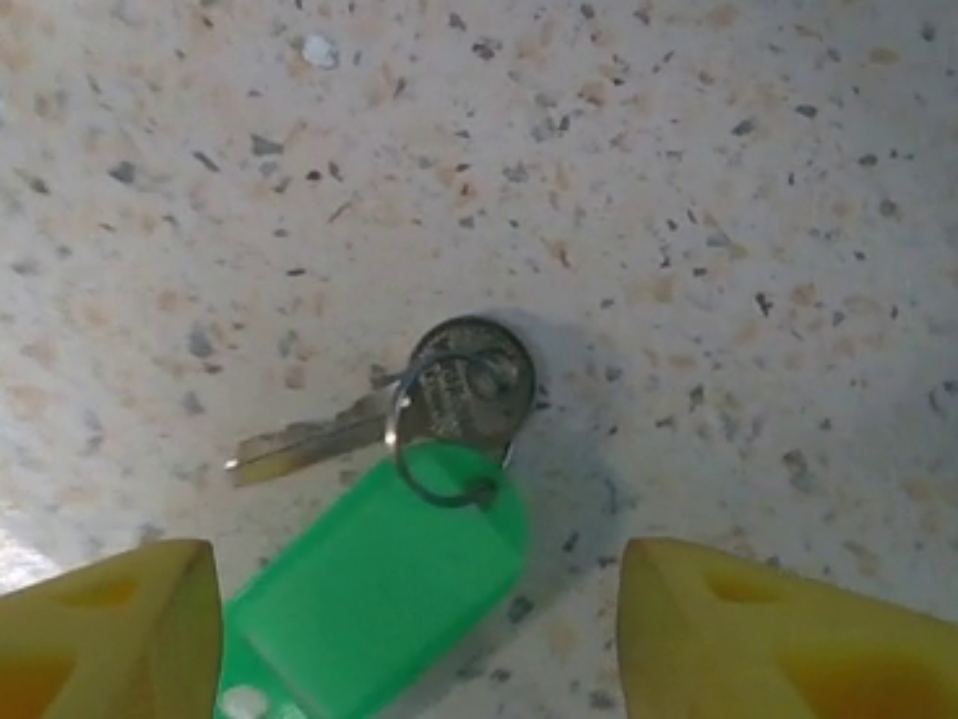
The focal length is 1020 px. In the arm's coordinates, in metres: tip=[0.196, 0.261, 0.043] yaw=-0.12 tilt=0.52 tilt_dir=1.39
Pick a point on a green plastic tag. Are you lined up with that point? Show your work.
Green plastic tag: at (391, 574)
Spot straight below the gripper: (410, 519)
Offset right in the image: about -0.001 m
Offset up in the image: about -0.006 m
Image right, in the arm's axes = (cos(yaw), sin(yaw)) = (cos(-0.12), sin(-0.12)) = (0.993, -0.120)
Image up, in the arm's axes = (-sin(yaw), cos(yaw)) = (0.120, 0.993)
Move = offset right * image right + offset up * image up = -0.001 * (0.993, -0.120) + (-0.006) * (0.120, 0.993) = (-0.002, -0.006) m
New position = tip + move = (0.196, 0.261) + (-0.002, -0.006) = (0.194, 0.255) m
Length of the move = sqrt((-0.002)^2 + (-0.006)^2) = 0.006 m
Lined up (within 0.02 m)? 0.006 < 0.02, so yes
